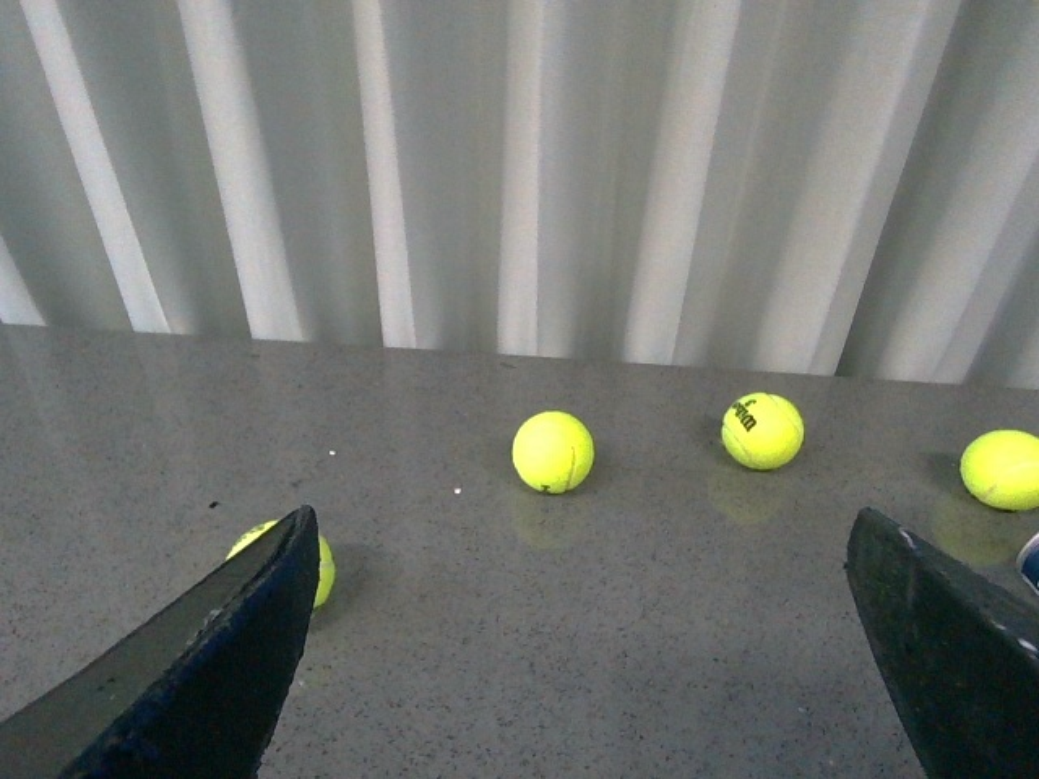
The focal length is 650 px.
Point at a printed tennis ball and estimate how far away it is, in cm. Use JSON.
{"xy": [763, 426], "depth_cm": 55.6}
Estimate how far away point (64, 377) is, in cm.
67.2
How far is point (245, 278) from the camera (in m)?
0.733
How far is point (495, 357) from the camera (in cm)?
75.2
